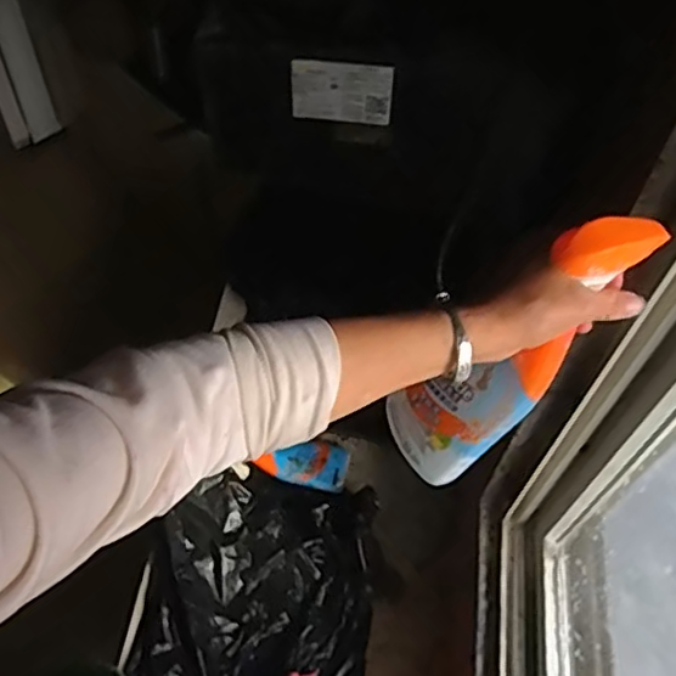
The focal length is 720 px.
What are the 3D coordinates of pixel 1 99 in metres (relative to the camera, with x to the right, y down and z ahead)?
(-1.175, -0.835, 2.404)

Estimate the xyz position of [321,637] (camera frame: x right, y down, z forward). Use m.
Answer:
(-0.030, 0.515, 1.260)

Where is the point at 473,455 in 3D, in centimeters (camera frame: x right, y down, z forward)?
(10.6, 9.2, 58.0)

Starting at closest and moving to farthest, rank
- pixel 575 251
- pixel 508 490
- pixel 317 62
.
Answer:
pixel 575 251
pixel 317 62
pixel 508 490

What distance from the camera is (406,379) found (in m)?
0.451

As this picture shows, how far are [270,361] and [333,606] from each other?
1.004 m

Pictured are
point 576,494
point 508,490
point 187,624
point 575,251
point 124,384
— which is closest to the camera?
point 124,384

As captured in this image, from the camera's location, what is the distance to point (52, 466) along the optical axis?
0.266 meters

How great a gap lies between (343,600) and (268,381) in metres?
0.998

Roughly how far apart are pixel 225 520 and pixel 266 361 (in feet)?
3.286

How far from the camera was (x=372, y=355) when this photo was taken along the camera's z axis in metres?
0.424

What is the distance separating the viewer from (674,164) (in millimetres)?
585

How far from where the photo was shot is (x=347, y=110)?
0.811 metres

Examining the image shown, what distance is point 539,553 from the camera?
109.2 centimetres

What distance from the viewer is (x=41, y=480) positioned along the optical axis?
25.9 centimetres

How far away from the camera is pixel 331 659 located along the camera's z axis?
1.241m

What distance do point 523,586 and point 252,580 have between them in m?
0.480

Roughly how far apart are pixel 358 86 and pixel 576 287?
0.427 metres

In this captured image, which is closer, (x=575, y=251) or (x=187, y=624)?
(x=575, y=251)

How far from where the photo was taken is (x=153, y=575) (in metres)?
1.267

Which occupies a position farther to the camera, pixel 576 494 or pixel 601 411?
pixel 576 494

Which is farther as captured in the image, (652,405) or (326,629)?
(326,629)

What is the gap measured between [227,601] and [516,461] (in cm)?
59.1
